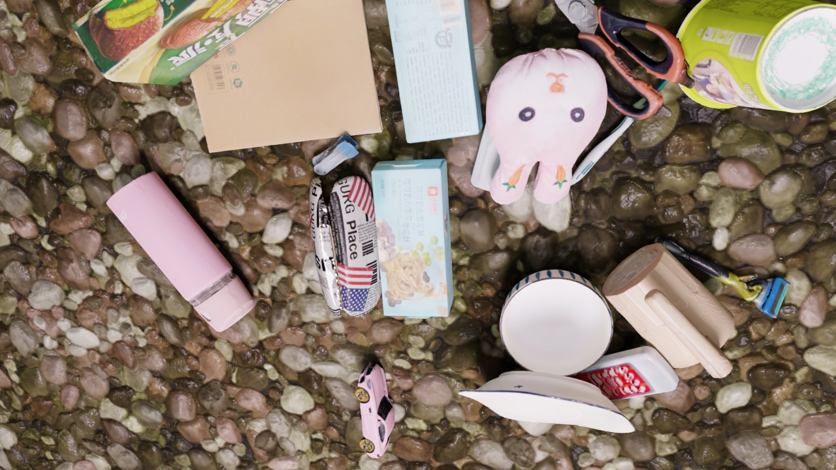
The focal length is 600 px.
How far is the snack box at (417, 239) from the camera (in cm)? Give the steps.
Edges: (408, 160), (418, 318)
Actual size ≈ 17.5 cm
Apparent size = √((418 − 408)² + (318 − 160)²) = 158 px
Depth = focal length × actual size / apparent size = 600 × 17.5 / 158 = 66.5 cm
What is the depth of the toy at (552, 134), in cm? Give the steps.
Edges: (546, 48), (546, 204)
Actual size ≈ 15.2 cm
Apparent size = 204 − 48 = 156 px
Depth = focal length × actual size / apparent size = 600 × 15.2 / 156 = 58.5 cm
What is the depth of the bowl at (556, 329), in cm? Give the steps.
Edges: (499, 322), (613, 322)
Actual size ≈ 12.4 cm
Apparent size = 613 − 499 = 114 px
Depth = focal length × actual size / apparent size = 600 × 12.4 / 114 = 65.3 cm
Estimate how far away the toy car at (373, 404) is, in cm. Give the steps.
Edges: (372, 362), (379, 458)
Actual size ≈ 11.8 cm
Apparent size = √((379 − 372)² + (458 − 362)²) = 96 px
Depth = focal length × actual size / apparent size = 600 × 11.8 / 96 = 73.8 cm
